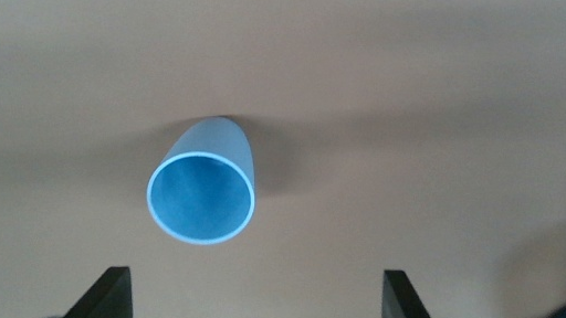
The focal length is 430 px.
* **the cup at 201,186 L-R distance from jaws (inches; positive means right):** -2.6
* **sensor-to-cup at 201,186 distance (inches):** 15.1
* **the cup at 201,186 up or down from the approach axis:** down
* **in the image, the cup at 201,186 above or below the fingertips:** above
